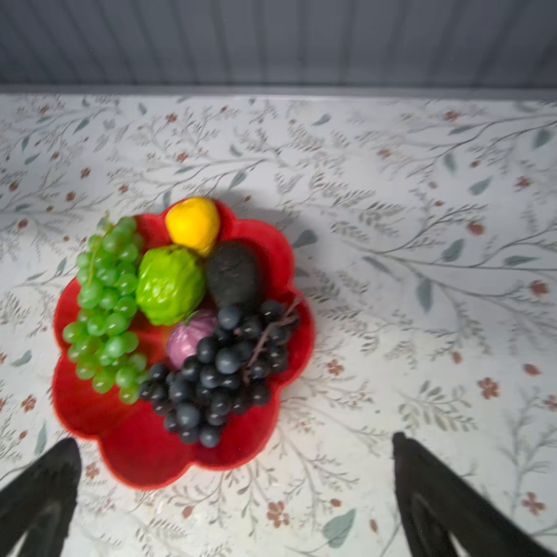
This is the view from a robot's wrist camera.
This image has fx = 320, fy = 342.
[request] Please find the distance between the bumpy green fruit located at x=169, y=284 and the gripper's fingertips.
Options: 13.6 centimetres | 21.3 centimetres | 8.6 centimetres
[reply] 21.3 centimetres
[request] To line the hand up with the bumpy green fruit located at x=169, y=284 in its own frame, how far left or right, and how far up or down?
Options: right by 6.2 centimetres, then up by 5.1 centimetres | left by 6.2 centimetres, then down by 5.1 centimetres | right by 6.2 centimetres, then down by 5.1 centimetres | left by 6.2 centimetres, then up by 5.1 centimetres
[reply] left by 6.2 centimetres, then down by 5.1 centimetres
